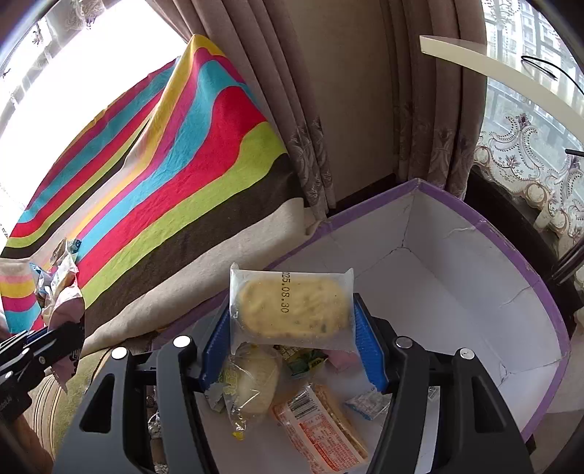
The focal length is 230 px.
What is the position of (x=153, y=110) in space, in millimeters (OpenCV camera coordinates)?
(-321, -303, 376)

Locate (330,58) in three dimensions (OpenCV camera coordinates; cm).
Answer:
(9.5, -46.7, 42.3)

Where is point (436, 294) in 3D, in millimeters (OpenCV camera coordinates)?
(172, 62, 224)

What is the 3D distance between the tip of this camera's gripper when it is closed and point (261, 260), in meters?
0.043

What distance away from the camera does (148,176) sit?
29.0cm

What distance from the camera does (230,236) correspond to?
169 millimetres

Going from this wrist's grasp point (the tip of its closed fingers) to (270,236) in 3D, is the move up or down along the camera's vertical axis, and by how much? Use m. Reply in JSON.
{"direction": "up", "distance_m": 0.041}

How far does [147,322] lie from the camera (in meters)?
0.152

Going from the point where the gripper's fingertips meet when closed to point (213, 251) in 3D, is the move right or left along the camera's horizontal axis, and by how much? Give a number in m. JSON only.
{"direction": "left", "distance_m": 0.062}

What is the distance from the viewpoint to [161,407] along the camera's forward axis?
0.043m

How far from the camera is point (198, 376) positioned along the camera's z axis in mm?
62

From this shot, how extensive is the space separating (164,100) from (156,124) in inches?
1.70

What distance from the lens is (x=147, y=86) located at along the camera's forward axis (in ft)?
1.307

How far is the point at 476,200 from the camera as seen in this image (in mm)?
731

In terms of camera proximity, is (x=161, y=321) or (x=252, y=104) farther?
(x=252, y=104)

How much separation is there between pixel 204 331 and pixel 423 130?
0.713 meters

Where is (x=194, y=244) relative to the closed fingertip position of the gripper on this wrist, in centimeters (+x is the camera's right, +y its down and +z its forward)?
(-8.3, -3.5, 4.6)

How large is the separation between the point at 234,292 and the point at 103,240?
277 mm

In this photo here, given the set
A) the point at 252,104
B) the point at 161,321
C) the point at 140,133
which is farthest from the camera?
the point at 140,133

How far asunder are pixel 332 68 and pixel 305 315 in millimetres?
603

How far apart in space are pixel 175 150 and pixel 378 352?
1.090 ft

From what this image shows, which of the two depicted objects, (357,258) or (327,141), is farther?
(327,141)

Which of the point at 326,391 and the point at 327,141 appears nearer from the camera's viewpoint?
the point at 326,391

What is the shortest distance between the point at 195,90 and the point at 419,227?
0.326 m

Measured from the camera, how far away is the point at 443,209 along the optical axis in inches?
6.94

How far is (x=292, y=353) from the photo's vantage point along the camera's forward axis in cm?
20.1

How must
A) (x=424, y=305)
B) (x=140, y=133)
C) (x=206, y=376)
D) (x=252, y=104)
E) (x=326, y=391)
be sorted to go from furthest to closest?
(x=140, y=133), (x=424, y=305), (x=252, y=104), (x=326, y=391), (x=206, y=376)
